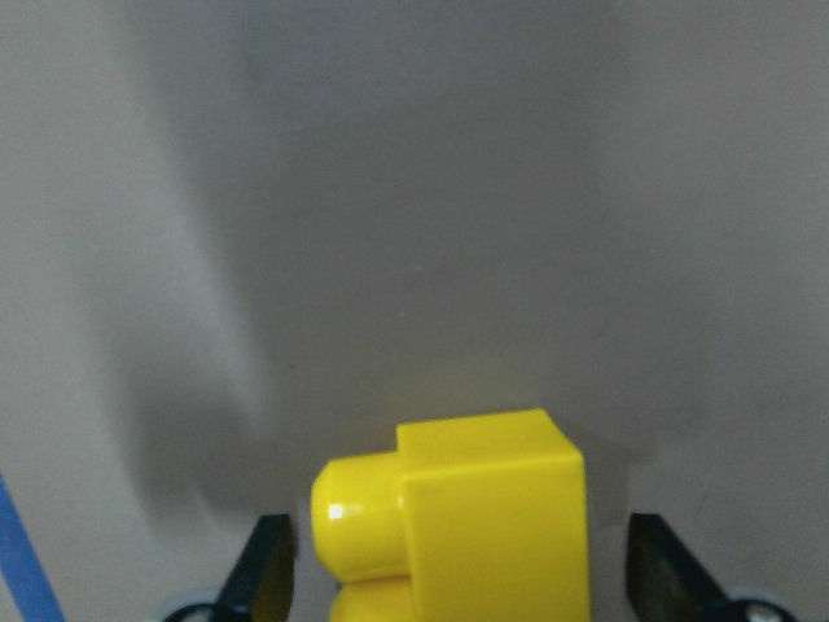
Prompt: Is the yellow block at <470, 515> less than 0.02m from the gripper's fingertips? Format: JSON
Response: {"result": false}

